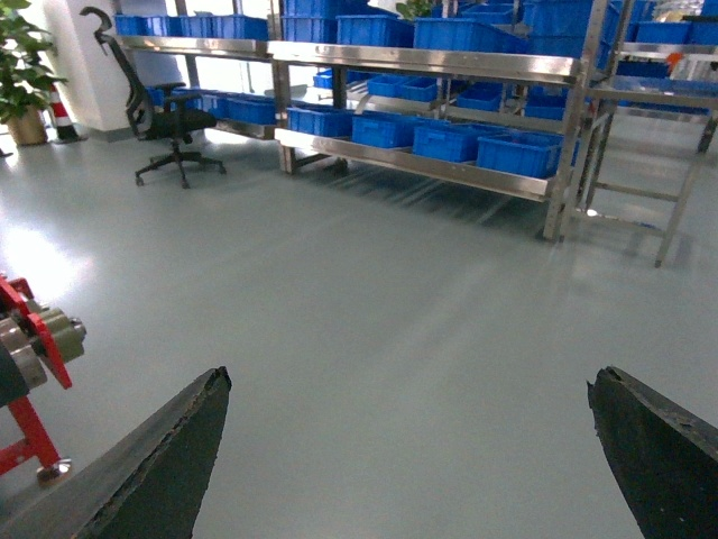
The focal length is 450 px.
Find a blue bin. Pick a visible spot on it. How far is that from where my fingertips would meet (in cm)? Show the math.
Where the fingertips would meet: pixel (406, 381), depth ≈ 10.1 cm
Blue bin: pixel (519, 152), depth ≈ 219.7 cm
Ahead = object depth − fingertip depth = 219.7 − 10.1 = 209.6 cm
Right of the fingertips ≈ 74.4 cm
Down from the fingertips ≈ -65.1 cm
Distance = √(ahead² + right² + down²) = √(209.6² + 74.4² + (-65.1)²) = 231.7 cm
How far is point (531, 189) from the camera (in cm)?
221.3
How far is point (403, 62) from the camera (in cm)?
229.8
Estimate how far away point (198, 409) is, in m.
0.082
